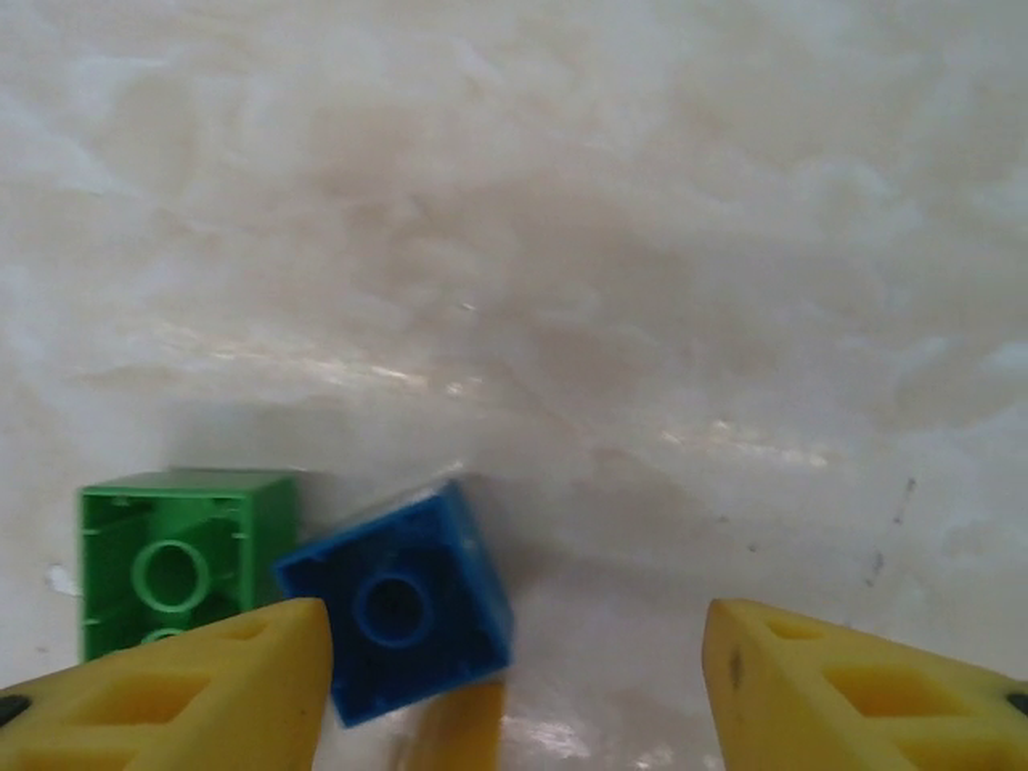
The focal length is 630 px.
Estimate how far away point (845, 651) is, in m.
0.07
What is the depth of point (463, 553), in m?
0.11
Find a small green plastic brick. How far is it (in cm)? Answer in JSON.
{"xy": [180, 545], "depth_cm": 11.3}
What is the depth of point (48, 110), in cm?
13.2
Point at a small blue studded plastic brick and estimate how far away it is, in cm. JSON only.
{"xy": [408, 585], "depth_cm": 11.3}
